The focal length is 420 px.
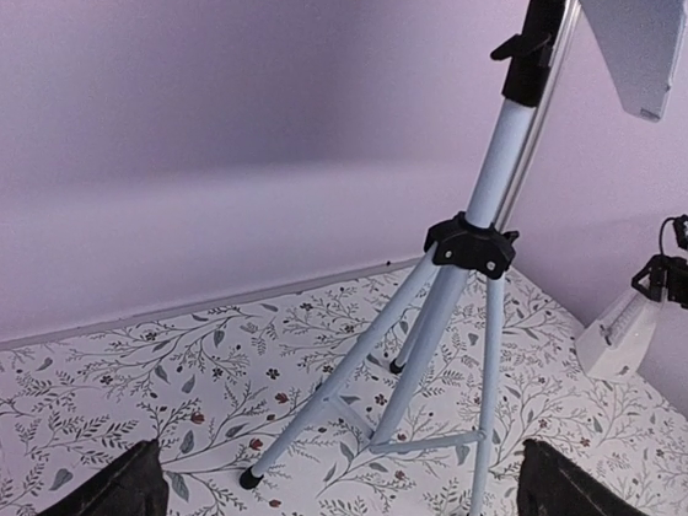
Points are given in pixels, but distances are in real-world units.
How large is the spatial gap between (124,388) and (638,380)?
84.1cm

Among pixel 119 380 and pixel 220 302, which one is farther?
pixel 220 302

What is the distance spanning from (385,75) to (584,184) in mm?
484

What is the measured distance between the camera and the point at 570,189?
0.783 meters

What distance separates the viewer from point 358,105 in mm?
576

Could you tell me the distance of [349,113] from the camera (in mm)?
578

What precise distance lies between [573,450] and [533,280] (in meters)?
0.474

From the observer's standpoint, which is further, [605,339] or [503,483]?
[605,339]

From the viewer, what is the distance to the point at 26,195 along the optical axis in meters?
0.386

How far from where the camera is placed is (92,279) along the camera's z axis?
19.39 inches

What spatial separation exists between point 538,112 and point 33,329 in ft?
3.253

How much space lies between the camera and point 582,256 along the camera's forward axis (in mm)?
781

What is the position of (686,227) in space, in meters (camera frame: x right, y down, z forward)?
(0.508, -0.045, 0.477)

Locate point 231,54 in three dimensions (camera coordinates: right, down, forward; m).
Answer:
(-0.132, -0.239, 0.442)

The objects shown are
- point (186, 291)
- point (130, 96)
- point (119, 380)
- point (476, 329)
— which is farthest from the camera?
point (476, 329)

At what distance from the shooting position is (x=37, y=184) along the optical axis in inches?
15.30

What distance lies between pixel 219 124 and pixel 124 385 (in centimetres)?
34.1

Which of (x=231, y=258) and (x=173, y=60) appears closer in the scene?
(x=173, y=60)

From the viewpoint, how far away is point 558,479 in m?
0.073

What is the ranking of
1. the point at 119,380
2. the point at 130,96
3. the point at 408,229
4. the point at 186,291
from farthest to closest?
the point at 408,229
the point at 186,291
the point at 119,380
the point at 130,96

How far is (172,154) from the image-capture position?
1.543ft

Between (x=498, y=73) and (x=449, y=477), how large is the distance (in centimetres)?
66.8

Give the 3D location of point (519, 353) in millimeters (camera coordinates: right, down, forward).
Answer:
(291, 158, 642)
